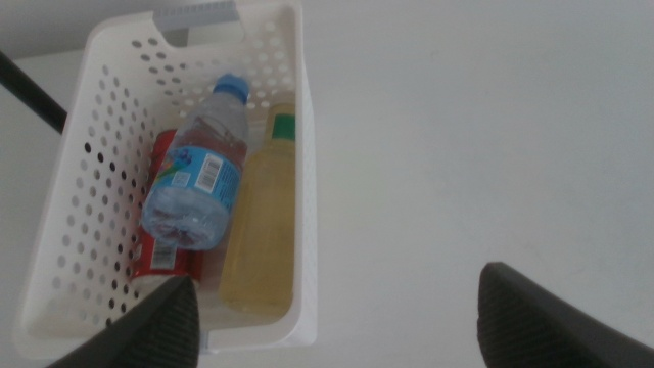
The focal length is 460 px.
Q: How far is it from the fingertips to the dark rod at (30, 92)?
[1] 51.7 cm
[2] 36.2 cm
A: 2
Q: How far are the gripper fingertips from the white perforated dustbin at (71, 204)?
[1] 18.5 cm
[2] 29.2 cm
A: 2
Q: How far apart are the jaw tips and the red soda can at (157, 264)?
[1] 12.6 cm
[2] 19.6 cm
[3] 30.6 cm
[4] 47.7 cm
A: 3
Q: Would the hand remain short of the yellow tea bottle at (260, 240) following a 41 cm forward move along its axis?
[1] No
[2] Yes
A: 1
Q: Would the gripper have to move left or right to meet the yellow tea bottle at (260, 240)?
[1] left
[2] right
A: 1
